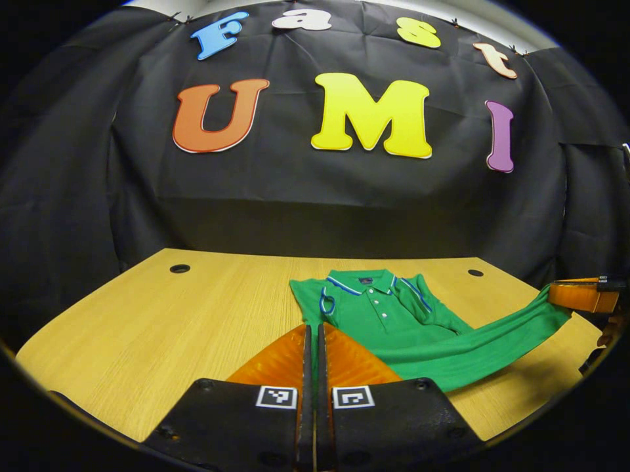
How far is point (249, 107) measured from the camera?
474 mm

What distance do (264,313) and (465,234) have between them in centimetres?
67.1

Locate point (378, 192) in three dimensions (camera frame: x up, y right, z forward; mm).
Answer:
(136, 172, 546)

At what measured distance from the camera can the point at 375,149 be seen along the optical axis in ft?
1.711

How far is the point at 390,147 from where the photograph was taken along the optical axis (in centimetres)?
51.6

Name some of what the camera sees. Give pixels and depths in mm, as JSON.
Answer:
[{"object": "wooden table", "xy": [165, 328], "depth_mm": 247}, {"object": "green polo shirt", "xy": [392, 314], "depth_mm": 321}]

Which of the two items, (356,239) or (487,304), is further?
(356,239)

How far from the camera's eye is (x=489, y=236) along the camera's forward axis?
21.91 inches

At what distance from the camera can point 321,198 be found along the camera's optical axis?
544 mm

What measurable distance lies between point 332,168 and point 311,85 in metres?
0.308

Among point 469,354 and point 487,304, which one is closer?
point 469,354

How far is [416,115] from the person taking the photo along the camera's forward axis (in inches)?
19.17

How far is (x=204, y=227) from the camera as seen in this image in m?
0.536

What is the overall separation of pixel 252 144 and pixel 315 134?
0.561ft

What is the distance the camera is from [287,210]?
545 millimetres

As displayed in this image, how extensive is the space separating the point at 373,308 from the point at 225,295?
27.8 centimetres

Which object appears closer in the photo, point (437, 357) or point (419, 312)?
point (437, 357)

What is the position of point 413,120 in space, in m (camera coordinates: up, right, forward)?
(0.394, 0.289, 0.492)
